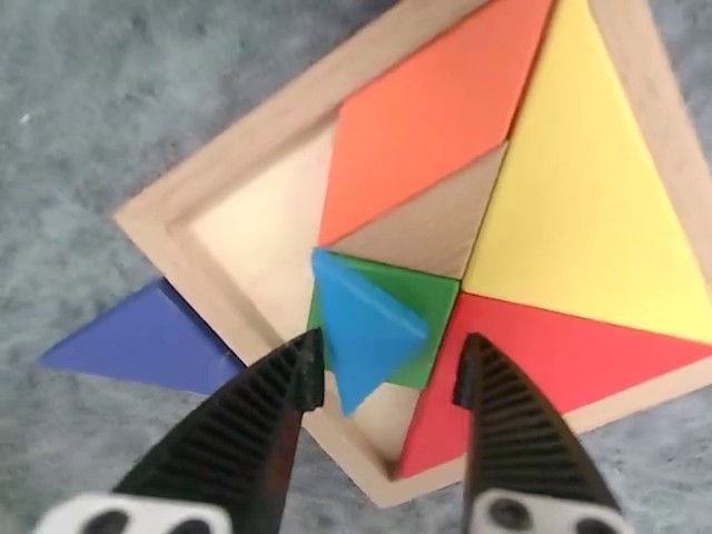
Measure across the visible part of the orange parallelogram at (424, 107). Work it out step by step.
Real size ≈ 2.6 cm
Endpoints: (396, 67), (464, 166)
Apparent size = √((464 − 396)² + (166 − 67)²) = 120 px
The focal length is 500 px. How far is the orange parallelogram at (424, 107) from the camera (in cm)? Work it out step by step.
Distance from the camera = focal length × real size ÷ apparent size = 500 × 2.6 ÷ 120 = 10.8 cm
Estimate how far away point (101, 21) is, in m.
0.108
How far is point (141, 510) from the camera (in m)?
0.072
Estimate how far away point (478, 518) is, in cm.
7.1
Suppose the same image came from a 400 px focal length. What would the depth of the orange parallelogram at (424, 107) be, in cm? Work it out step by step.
Distance from the camera = focal length × real size ÷ apparent size = 400 × 2.6 ÷ 120 = 8.7 cm
